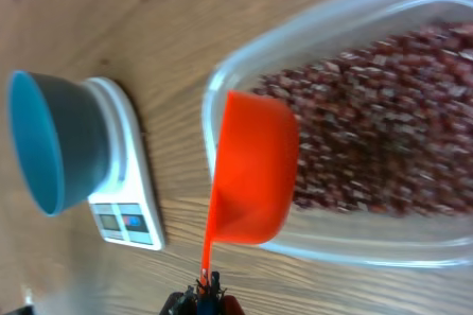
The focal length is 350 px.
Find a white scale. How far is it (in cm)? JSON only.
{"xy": [123, 205], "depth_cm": 43.6}
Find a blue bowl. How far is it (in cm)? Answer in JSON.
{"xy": [59, 135], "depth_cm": 33.1}
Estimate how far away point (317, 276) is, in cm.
26.8
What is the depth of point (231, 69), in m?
0.194
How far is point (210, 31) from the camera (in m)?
0.295
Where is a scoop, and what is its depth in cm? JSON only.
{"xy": [257, 152], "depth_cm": 12.3}
